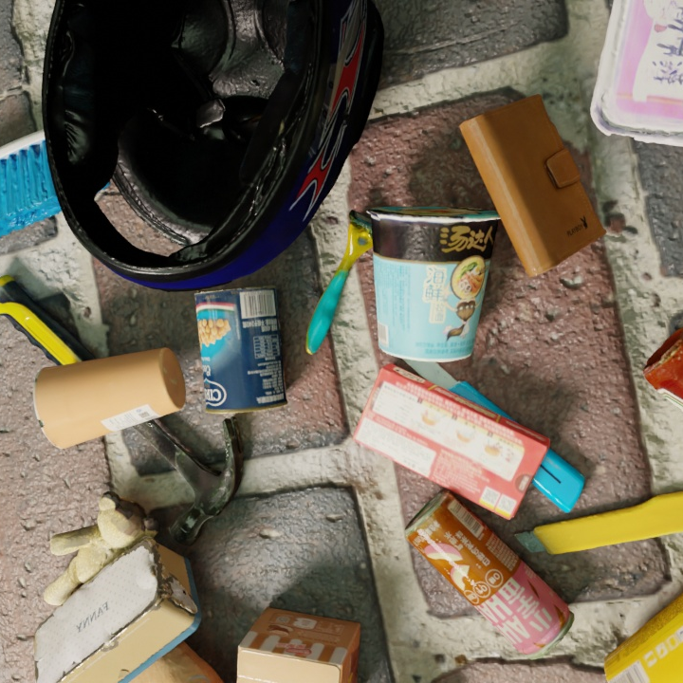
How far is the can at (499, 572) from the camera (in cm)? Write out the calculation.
Opposite edges: (423, 507), (557, 641)
True span ≈ 16.3 cm
Span in the image = √((557 − 423)² + (641 − 507)²) = 190 px
Focal length ≈ 870 px
Depth = focal length × true span ÷ span in the image = 870 × 16.3 ÷ 190 = 74.6 cm
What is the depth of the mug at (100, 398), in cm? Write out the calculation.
Opposite edges: (34, 411), (185, 385)
True span ≈ 14.0 cm
Span in the image = √((185 − 34)² + (411 − 385)²) = 153 px
Depth = focal length × true span ÷ span in the image = 870 × 14.0 ÷ 153 = 79.6 cm
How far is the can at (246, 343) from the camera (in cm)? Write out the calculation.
Opposite edges: (234, 289), (246, 412)
True span ≈ 11.2 cm
Span in the image = √((246 − 234)² + (412 − 289)²) = 124 px
Depth = focal length × true span ÷ span in the image = 870 × 11.2 ÷ 124 = 78.6 cm
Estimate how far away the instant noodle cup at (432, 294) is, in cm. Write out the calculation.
Opposite edges: (432, 207), (432, 362)
True span ≈ 12.9 cm
Span in the image = 362 − 207 = 155 px
Depth = focal length × true span ÷ span in the image = 870 × 12.9 ÷ 155 = 72.4 cm
